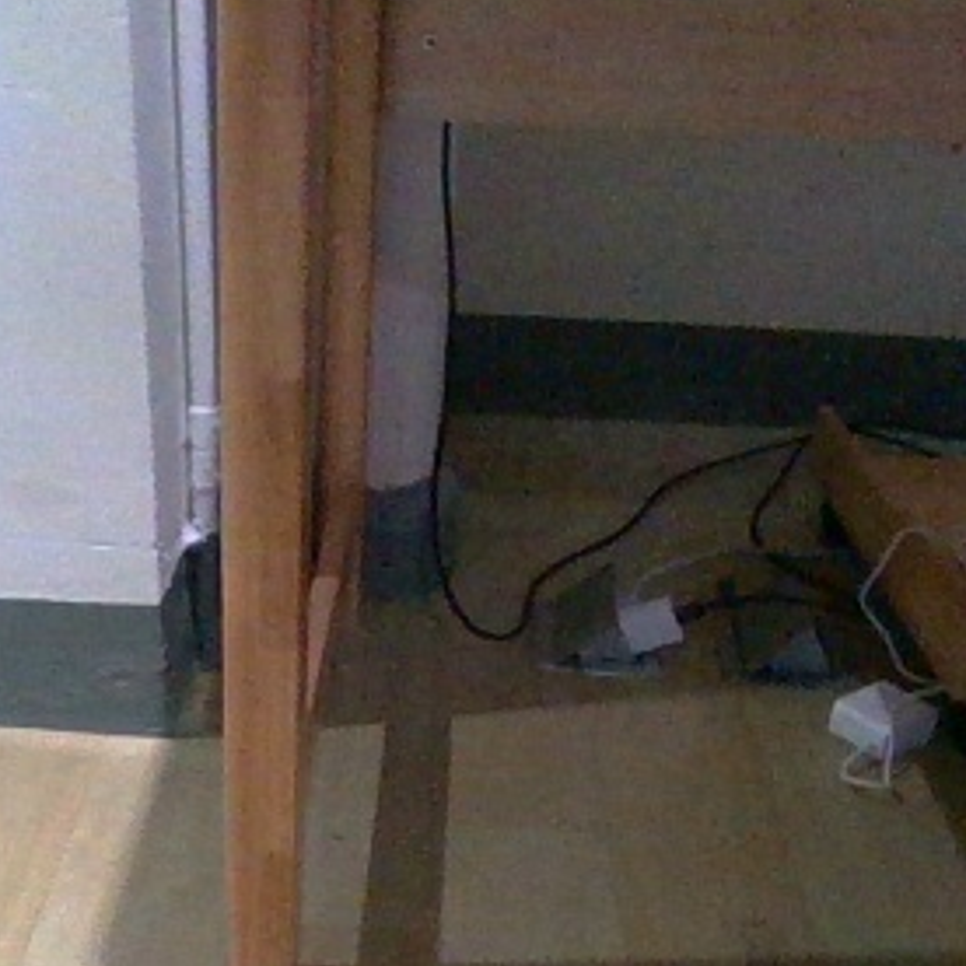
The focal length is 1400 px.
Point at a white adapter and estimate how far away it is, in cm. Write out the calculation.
Position in the image: (887, 722)
Endpoints: (836, 701), (921, 743)
Span in the image = sqrt((921 - 836)^2 + (743 - 701)^2) = 95 px
Actual span ≈ 6.7 cm
Depth = focal length * actual span / span in the image = 1400 * 6.7 / 95 = 98.7 cm
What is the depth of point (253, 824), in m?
0.714
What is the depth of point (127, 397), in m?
0.879
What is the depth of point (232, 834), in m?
0.719
